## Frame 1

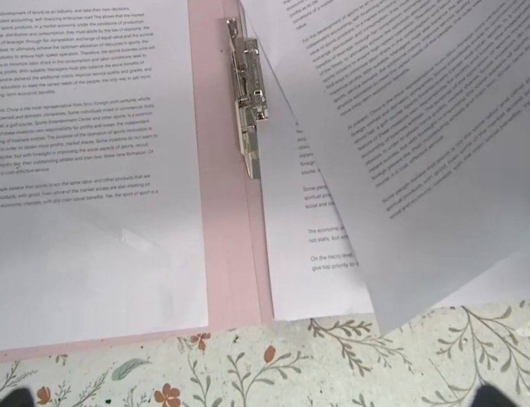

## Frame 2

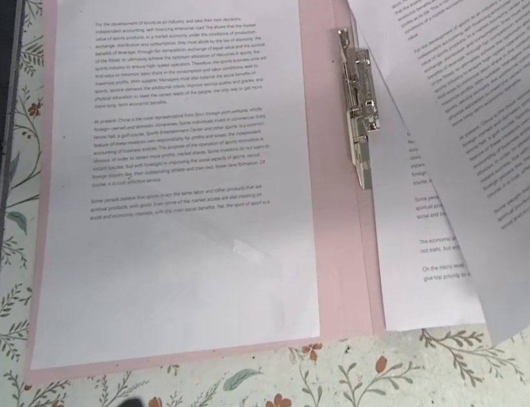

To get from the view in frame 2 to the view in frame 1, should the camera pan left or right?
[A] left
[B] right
B
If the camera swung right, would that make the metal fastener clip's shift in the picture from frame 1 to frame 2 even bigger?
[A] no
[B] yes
A
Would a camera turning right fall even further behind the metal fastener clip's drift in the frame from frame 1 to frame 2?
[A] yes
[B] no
B
